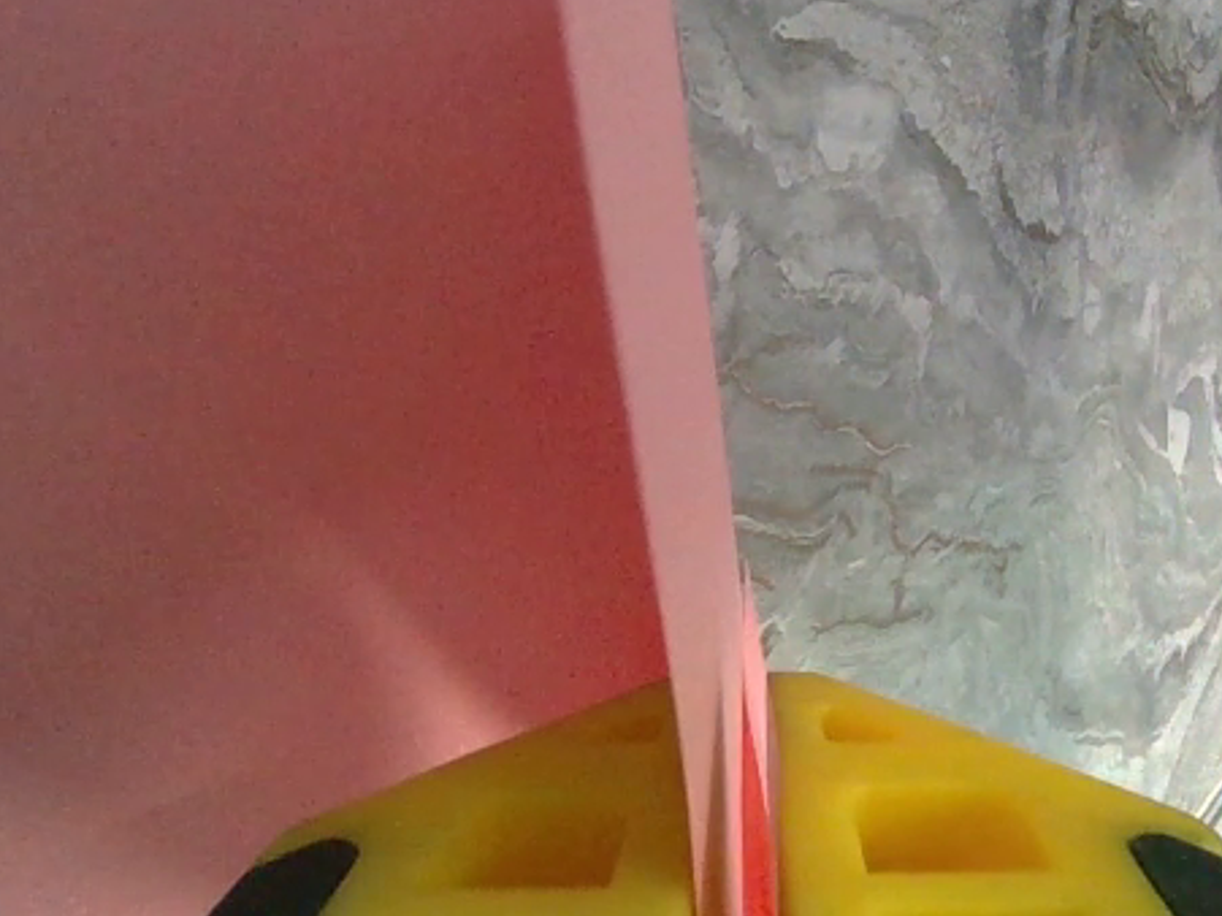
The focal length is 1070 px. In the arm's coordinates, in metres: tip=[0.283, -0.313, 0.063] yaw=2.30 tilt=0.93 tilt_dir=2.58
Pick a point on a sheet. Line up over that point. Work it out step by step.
Sheet: pixel (250, 440)
Going straight down, the gripper lands at: (448, 600)
Offset right in the image ≈ -0.020 m
Offset up in the image ≈ 0.023 m
Image right, in the arm's axes = (cos(yaw), sin(yaw)) = (cos(2.30), sin(2.30)) = (-0.666, 0.746)
Image up, in the arm's axes = (-sin(yaw), cos(yaw)) = (-0.746, -0.666)
Move = offset right × image right + offset up × image up = -0.020 × (-0.666, 0.746) + 0.023 × (-0.746, -0.666) = (-0.004, -0.030) m
Target = tip + move = (0.283, -0.313) + (-0.004, -0.030) = (0.279, -0.343) m
Length of the move = √((-0.004)² + (-0.030)²) = 0.030 m
Lined up before moving (within 0.02 m)? 0.030 ≥ 0.02, so no
